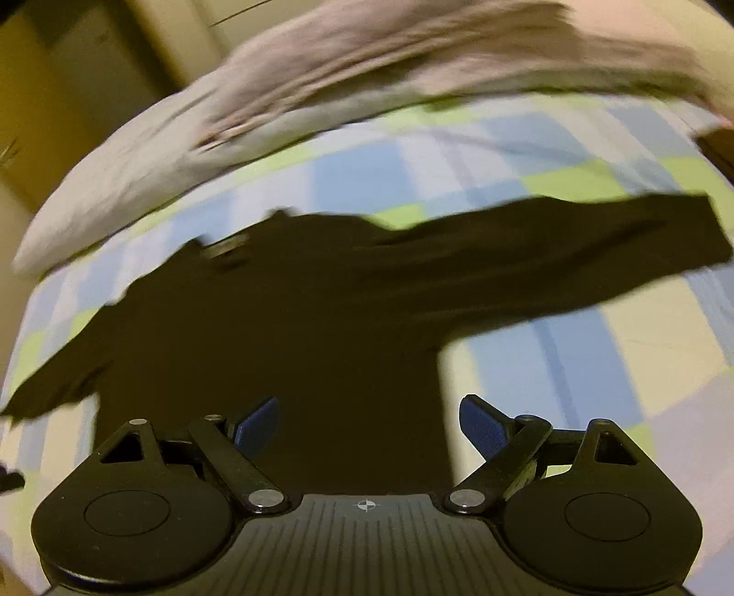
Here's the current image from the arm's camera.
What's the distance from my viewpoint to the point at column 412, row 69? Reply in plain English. The estimated depth of the point at column 412, row 69 from the camera is 18.9 in.
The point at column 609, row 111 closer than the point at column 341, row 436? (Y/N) N
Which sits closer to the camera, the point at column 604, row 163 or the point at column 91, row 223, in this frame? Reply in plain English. Between the point at column 604, row 163 and the point at column 91, row 223, the one closer to the camera is the point at column 604, row 163.
